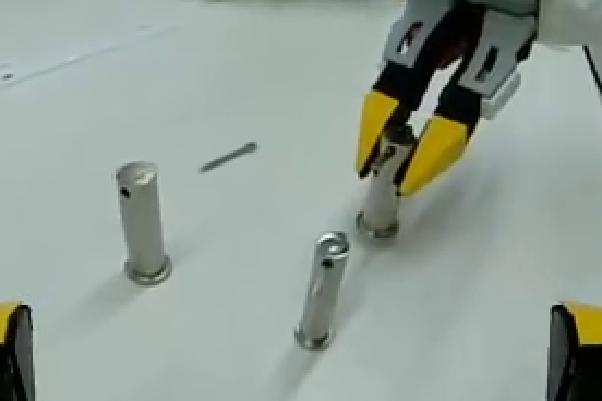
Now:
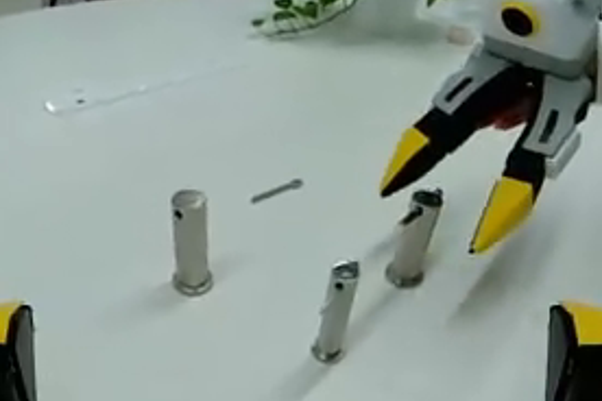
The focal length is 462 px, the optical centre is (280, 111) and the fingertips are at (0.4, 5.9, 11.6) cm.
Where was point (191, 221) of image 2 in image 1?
[140, 199]
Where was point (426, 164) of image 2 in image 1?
[398, 131]
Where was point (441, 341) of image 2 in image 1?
[421, 308]
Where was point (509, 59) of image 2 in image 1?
out of view
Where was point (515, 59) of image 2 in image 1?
out of view
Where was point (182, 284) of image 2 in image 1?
[136, 273]
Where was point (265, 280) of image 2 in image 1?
[228, 259]
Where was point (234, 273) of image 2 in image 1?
[193, 255]
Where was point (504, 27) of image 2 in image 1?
out of view
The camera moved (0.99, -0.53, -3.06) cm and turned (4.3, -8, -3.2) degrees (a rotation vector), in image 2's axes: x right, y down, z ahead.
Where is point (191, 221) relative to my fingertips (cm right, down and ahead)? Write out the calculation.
Same point in image 1: (140, 199)
Lens distortion: too large to triangulate
Depth by eye ≈ 24.6 cm
Right of the camera ≈ -4.9 cm
Down from the camera ≈ 6.0 cm
Offset = (right, down, depth) - fingertips = (-4.9, 6.0, 24.6) - (0.4, 5.9, 11.6) = (-5.3, 0.1, 13.0) cm
Between the fingers? no
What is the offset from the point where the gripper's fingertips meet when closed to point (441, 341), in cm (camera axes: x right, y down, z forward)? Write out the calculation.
Same point in image 1: (421, 308)
Lens distortion: too large to triangulate
Depth by eye ≈ 24.0 cm
Right of the camera ≈ 9.6 cm
Down from the camera ≈ 13.7 cm
Offset = (right, down, depth) - fingertips = (9.6, 13.7, 24.0) - (0.4, 5.9, 11.6) = (9.2, 7.8, 12.4) cm
Between the fingers? no
